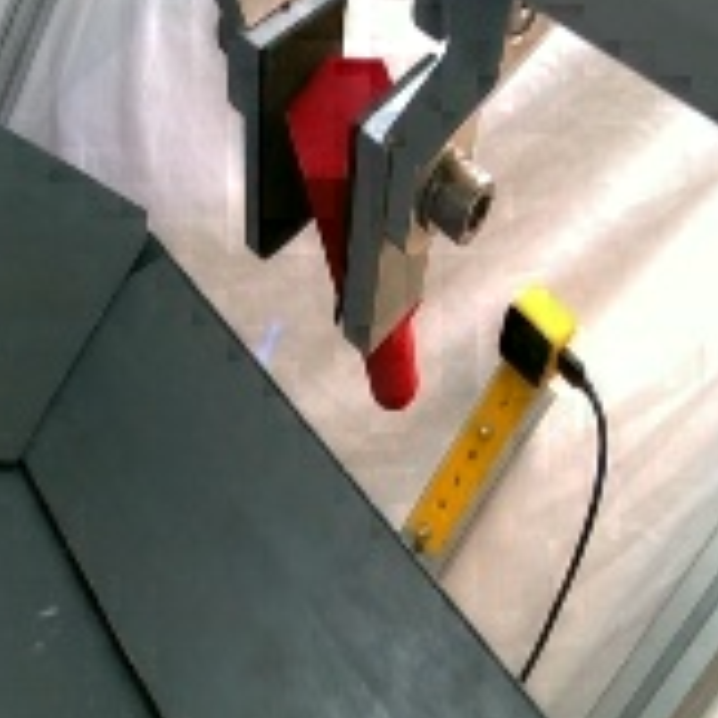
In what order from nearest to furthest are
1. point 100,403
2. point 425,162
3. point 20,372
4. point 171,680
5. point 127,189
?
point 425,162, point 171,680, point 20,372, point 100,403, point 127,189

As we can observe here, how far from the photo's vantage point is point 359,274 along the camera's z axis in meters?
0.116

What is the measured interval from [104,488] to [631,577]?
40.7 cm

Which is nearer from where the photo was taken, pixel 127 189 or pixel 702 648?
pixel 702 648

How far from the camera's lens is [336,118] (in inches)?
4.93

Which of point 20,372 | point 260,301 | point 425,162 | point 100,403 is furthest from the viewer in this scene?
point 260,301

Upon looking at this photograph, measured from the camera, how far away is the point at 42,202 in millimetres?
565

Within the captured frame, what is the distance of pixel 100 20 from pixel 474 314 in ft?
1.699

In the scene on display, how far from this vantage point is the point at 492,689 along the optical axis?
1.582ft

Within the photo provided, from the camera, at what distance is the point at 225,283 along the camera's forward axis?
2.277ft

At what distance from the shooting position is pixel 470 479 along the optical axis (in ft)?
1.861

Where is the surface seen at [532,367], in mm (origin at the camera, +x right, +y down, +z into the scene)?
(127, 6, 534)

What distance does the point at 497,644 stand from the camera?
0.577 metres

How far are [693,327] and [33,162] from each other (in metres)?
0.533

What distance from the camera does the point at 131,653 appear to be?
1.527ft

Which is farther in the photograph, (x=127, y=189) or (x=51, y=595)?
(x=127, y=189)

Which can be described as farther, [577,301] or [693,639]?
[577,301]

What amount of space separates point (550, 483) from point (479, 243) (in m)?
0.165

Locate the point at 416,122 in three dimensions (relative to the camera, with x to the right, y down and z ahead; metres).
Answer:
(0.008, -0.025, 0.101)

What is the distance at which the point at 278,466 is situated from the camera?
21.92 inches

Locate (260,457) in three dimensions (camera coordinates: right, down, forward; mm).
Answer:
(-80, 60, 559)

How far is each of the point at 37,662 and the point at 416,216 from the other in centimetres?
40.2

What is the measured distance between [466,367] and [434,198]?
0.519 metres
